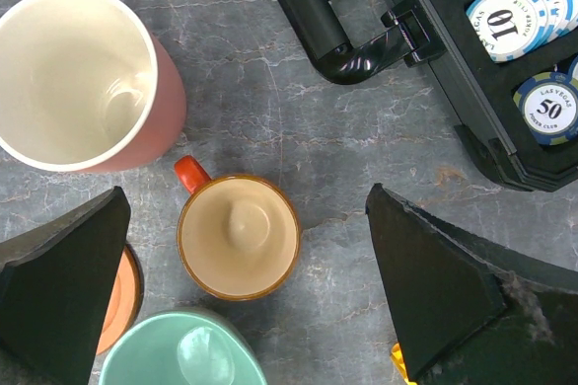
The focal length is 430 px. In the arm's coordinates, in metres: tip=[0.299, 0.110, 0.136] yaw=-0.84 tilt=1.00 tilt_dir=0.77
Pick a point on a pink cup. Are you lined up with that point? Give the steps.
Pink cup: at (72, 79)
Going straight down, the gripper lands at: (259, 196)
Gap right in the picture ≈ -0.105 m
Gap up in the picture ≈ 0.066 m
Picture right, in the arm's axes = (cos(yaw), sin(yaw)) = (cos(-0.84), sin(-0.84)) = (0.667, -0.745)
Picture up, in the arm's axes = (-sin(yaw), cos(yaw)) = (0.745, 0.667)
Move = gap right * picture right + gap up * picture up = -0.105 * (0.667, -0.745) + 0.066 * (0.745, 0.667) = (-0.021, 0.122) m
New position = tip + move = (0.299, 0.110) + (-0.021, 0.122) = (0.278, 0.232) m
Distance to move = sqrt((-0.021)^2 + 0.122^2) = 0.124 m
Lined up (within 0.02 m)? 0.124 >= 0.02, so no
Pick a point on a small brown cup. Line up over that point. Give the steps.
Small brown cup: at (238, 235)
Going straight down, the gripper lands at: (259, 196)
Gap right in the picture ≈ -0.015 m
Gap up in the picture ≈ -0.024 m
Picture right, in the arm's axes = (cos(yaw), sin(yaw)) = (cos(-0.84), sin(-0.84)) = (0.667, -0.745)
Picture up, in the arm's axes = (-sin(yaw), cos(yaw)) = (0.745, 0.667)
Move = gap right * picture right + gap up * picture up = -0.015 * (0.667, -0.745) + (-0.024) * (0.745, 0.667) = (-0.028, -0.005) m
New position = tip + move = (0.299, 0.110) + (-0.028, -0.005) = (0.271, 0.105) m
Distance to move = sqrt((-0.028)^2 + (-0.005)^2) = 0.028 m
Already lined up (within 0.02 m)? 0.028 >= 0.02, so no
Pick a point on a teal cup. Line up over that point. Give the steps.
Teal cup: at (181, 349)
Going straight down, the gripper lands at: (259, 196)
Gap right in the picture ≈ -0.051 m
Gap up in the picture ≈ -0.096 m
Picture right, in the arm's axes = (cos(yaw), sin(yaw)) = (cos(-0.84), sin(-0.84)) = (0.667, -0.745)
Picture up, in the arm's axes = (-sin(yaw), cos(yaw)) = (0.745, 0.667)
Move = gap right * picture right + gap up * picture up = -0.051 * (0.667, -0.745) + (-0.096) * (0.745, 0.667) = (-0.106, -0.026) m
New position = tip + move = (0.299, 0.110) + (-0.106, -0.026) = (0.193, 0.084) m
Distance to move = sqrt((-0.106)^2 + (-0.026)^2) = 0.109 m
Already lined up (within 0.02 m)? 0.109 >= 0.02, so no
